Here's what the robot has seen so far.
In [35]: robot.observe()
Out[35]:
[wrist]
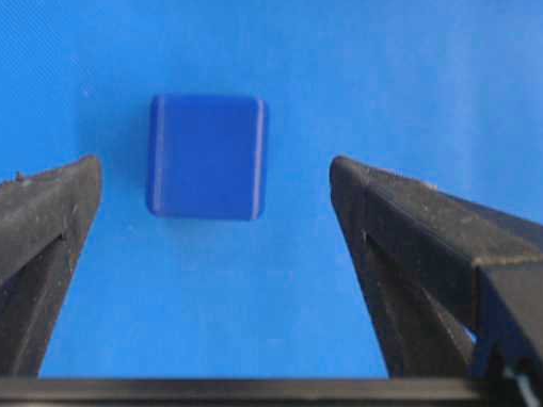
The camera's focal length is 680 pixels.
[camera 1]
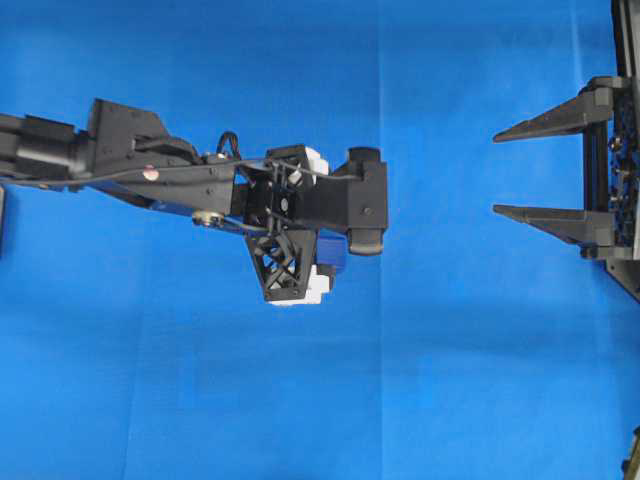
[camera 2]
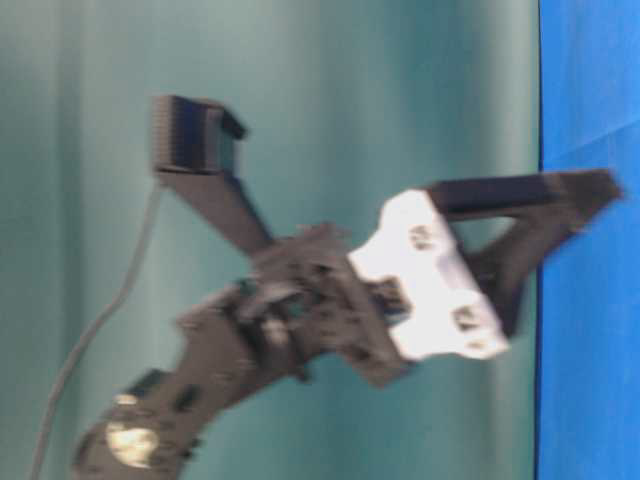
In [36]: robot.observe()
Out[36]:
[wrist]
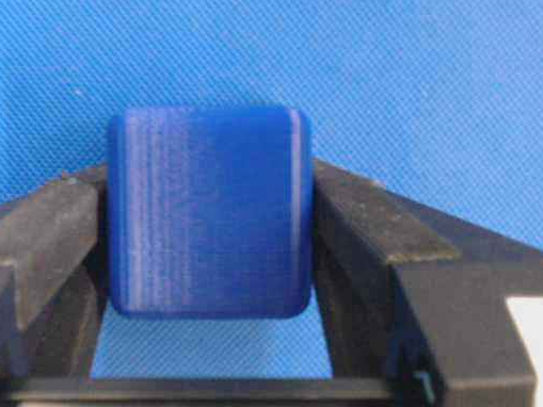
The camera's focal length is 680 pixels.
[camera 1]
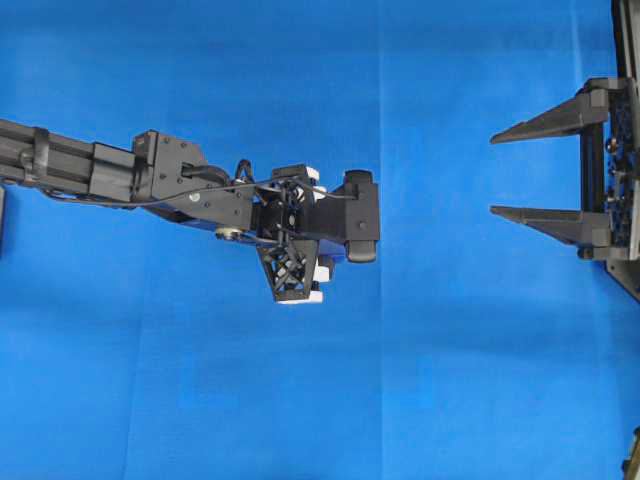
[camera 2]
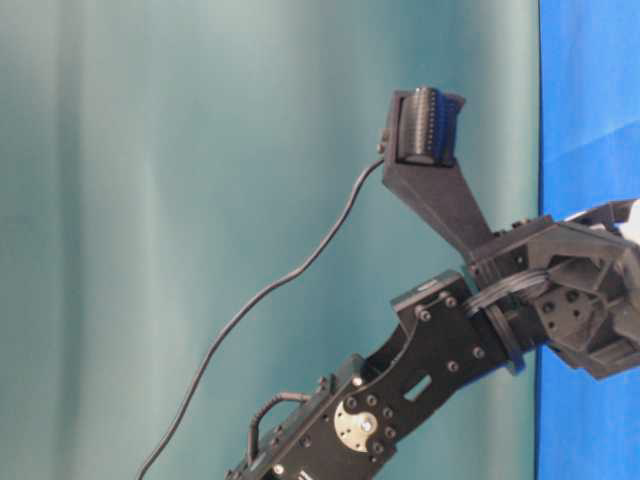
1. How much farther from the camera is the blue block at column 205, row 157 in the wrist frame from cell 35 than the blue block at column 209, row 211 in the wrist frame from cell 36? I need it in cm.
9.2 centimeters
